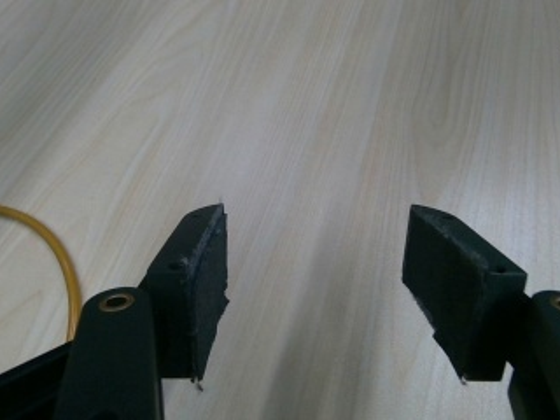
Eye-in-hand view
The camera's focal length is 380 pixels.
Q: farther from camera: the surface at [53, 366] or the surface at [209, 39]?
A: The surface at [209, 39]
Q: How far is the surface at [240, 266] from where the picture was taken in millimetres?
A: 182 millimeters
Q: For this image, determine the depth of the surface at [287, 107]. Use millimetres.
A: 229 millimeters
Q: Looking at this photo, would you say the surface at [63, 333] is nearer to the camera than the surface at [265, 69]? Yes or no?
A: Yes
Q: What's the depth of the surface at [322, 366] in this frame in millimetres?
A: 158 millimeters
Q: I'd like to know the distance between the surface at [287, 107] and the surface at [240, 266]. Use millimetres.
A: 103 millimeters
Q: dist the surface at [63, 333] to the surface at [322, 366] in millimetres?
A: 117 millimeters
